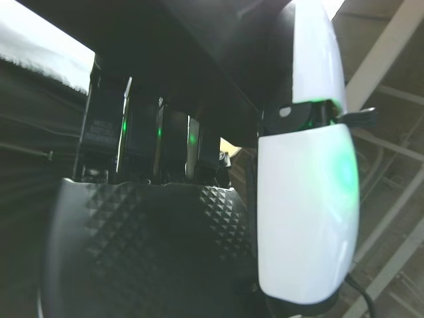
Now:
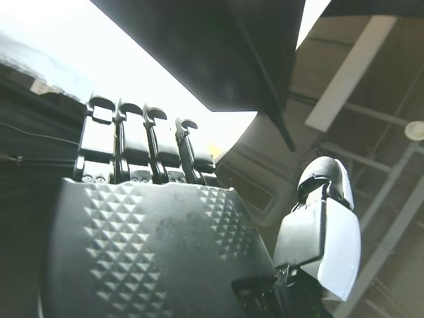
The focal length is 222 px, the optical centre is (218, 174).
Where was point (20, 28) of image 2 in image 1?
[43, 35]
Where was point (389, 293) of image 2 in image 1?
[415, 286]
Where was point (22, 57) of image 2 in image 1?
[47, 63]
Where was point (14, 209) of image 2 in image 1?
[49, 200]
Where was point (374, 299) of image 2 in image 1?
[399, 292]
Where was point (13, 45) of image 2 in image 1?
[39, 52]
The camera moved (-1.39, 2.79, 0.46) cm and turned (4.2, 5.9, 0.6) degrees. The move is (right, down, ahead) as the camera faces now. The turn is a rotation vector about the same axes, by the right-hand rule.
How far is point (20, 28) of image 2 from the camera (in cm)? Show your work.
Match in image 1: (43, 35)
Lens distortion: too large to triangulate
Estimated depth ~ 32.8 cm
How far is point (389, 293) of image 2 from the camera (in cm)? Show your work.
Match in image 1: (415, 286)
Lens distortion: too large to triangulate
Estimated depth ~ 204.4 cm
